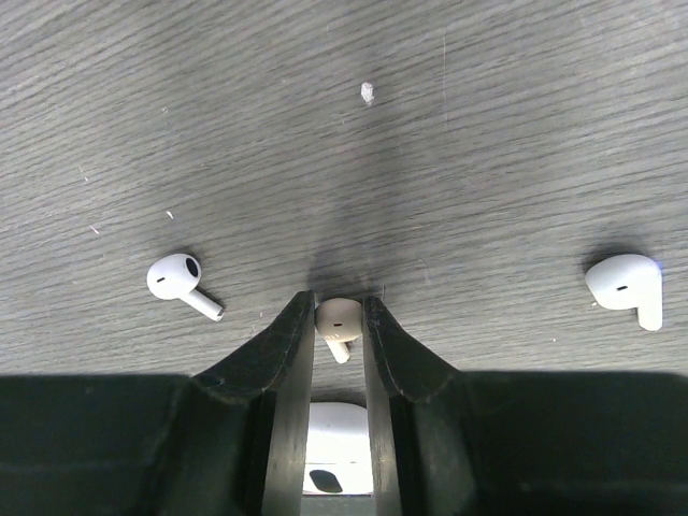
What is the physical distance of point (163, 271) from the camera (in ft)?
0.475

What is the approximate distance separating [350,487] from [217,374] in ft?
0.396

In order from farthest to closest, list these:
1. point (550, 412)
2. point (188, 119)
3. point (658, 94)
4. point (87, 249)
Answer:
1. point (87, 249)
2. point (188, 119)
3. point (658, 94)
4. point (550, 412)

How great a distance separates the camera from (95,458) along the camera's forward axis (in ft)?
0.097

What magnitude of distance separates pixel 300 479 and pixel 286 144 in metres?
0.098

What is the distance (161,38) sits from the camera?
114mm

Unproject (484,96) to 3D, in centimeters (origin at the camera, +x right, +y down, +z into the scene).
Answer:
(3.5, -4.1, 10.6)

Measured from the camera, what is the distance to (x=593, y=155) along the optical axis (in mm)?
109

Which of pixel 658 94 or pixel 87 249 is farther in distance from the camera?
pixel 87 249

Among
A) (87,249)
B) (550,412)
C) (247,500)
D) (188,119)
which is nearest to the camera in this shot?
(550,412)

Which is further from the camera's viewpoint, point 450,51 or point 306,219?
point 306,219

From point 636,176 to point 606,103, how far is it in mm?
22

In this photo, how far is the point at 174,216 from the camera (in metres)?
0.145

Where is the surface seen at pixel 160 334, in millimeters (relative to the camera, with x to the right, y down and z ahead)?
(-79, 33, 179)

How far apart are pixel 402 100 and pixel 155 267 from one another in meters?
0.100

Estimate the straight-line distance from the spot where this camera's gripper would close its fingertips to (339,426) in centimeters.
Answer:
4.9

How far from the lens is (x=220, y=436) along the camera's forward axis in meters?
0.048

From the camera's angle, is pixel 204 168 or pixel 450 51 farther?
pixel 204 168

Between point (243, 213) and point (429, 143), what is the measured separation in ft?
0.208

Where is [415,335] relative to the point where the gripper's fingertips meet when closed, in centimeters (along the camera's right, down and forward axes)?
(2.8, 1.1, 0.4)

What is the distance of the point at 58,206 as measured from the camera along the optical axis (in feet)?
0.500

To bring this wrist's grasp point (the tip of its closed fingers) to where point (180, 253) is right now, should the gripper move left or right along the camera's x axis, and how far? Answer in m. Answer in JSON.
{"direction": "left", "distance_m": 0.058}

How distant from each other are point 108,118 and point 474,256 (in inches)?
4.79

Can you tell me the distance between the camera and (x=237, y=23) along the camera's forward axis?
0.108 metres

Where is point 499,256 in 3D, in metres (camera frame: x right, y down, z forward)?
(0.047, 0.000, 0.130)

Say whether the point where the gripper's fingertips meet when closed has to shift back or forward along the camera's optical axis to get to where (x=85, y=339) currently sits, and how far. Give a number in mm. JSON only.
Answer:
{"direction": "forward", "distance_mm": 42}

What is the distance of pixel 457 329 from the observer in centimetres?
14.8
